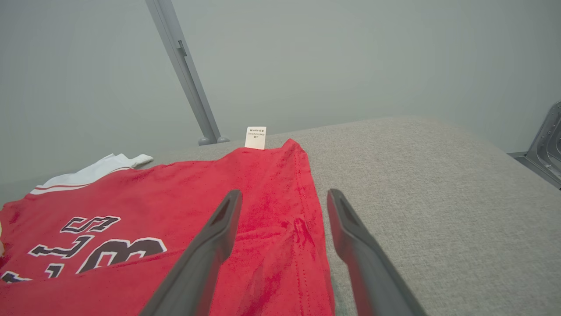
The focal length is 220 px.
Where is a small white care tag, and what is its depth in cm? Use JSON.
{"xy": [255, 138], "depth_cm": 28.1}
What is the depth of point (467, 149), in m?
0.250
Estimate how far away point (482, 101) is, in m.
0.544
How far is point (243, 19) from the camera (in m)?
0.477
